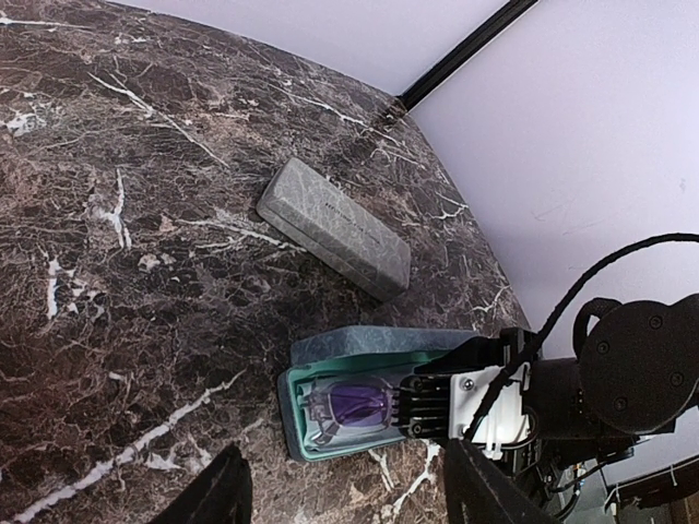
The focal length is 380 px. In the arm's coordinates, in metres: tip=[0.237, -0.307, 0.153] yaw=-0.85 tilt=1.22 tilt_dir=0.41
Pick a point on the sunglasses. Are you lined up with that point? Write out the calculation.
Sunglasses: pixel (350, 404)
Going straight down, the gripper lands at: (188, 481)
Offset right in the image ~ 0.102 m
Offset up in the image ~ 0.068 m
Image right, in the arm's axes = (cos(yaw), sin(yaw)) = (cos(-0.85), sin(-0.85)) = (0.660, -0.751)
Image up, in the arm's axes = (-sin(yaw), cos(yaw)) = (0.751, 0.660)
Move = offset right * image right + offset up * image up = 0.102 * (0.660, -0.751) + 0.068 * (0.751, 0.660) = (0.118, -0.032) m
Target = tip + move = (0.237, -0.307) + (0.118, -0.032) = (0.355, -0.339) m
Length of the move = sqrt(0.118**2 + (-0.032)**2) = 0.122 m
Lined up (within 0.02 m)? 0.122 >= 0.02, so no
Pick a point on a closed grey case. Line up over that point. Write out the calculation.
Closed grey case: pixel (333, 228)
Going straight down, the gripper lands at: (188, 481)
Offset right in the image ~ 0.073 m
Offset up in the image ~ 0.212 m
Image right, in the arm's axes = (cos(yaw), sin(yaw)) = (cos(-0.85), sin(-0.85)) = (0.660, -0.751)
Image up, in the arm's axes = (-sin(yaw), cos(yaw)) = (0.751, 0.660)
Move = offset right * image right + offset up * image up = 0.073 * (0.660, -0.751) + 0.212 * (0.751, 0.660) = (0.207, 0.085) m
Target = tip + move = (0.237, -0.307) + (0.207, 0.085) = (0.444, -0.222) m
Length of the move = sqrt(0.207**2 + 0.085**2) = 0.224 m
Lined up to begin with (within 0.02 m)? 0.224 >= 0.02, so no
